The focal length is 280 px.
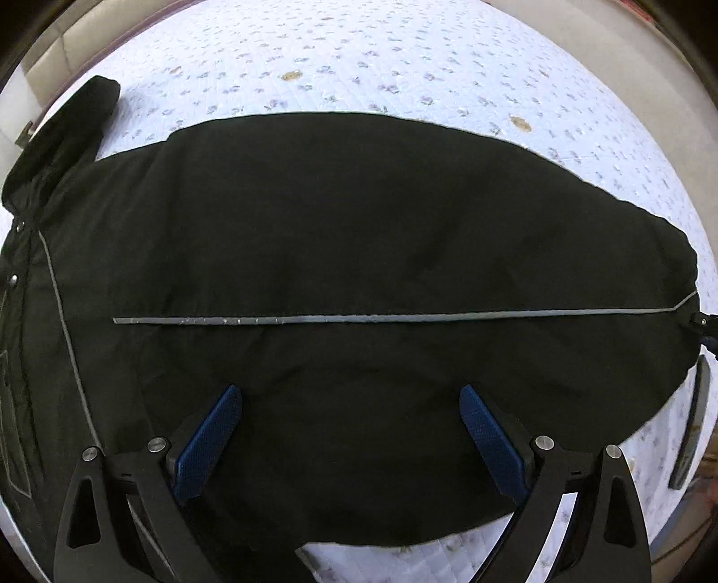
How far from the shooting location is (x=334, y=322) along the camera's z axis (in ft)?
0.361

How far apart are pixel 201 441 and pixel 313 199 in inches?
4.33

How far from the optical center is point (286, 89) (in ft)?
0.507

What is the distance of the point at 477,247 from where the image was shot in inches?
4.70

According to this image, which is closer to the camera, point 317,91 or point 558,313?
point 558,313

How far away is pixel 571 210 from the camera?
0.130m

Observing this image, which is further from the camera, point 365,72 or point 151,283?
point 365,72

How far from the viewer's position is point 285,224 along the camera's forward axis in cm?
11.8

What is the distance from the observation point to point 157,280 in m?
0.112

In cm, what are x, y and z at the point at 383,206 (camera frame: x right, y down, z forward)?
(1.3, -4.5, 12.1)

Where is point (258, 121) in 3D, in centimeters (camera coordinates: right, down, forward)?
(-5.8, -11.2, 13.3)

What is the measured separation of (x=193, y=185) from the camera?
12.3cm

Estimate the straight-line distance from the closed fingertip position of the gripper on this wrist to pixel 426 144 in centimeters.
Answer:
13.0

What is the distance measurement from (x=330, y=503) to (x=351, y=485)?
0.013m

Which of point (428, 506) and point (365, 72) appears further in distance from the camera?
point (365, 72)

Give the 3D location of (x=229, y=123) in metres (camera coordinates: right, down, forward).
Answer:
(-0.078, -0.113, 0.132)

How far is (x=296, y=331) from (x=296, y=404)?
2.9cm

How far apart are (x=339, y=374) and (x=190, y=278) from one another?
3.21 inches

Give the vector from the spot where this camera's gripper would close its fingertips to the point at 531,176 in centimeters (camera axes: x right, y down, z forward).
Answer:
(11.0, -11.5, 0.1)

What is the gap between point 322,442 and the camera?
9.9cm

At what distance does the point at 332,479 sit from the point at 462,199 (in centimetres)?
14.1

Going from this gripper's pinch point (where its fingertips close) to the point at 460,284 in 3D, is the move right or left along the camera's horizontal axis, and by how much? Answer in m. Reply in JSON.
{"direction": "right", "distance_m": 0.047}

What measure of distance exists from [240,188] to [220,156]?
0.031 meters

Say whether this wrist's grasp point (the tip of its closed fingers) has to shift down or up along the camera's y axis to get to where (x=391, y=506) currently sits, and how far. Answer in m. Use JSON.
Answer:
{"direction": "down", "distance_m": 0.049}

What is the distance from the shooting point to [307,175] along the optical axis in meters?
0.125
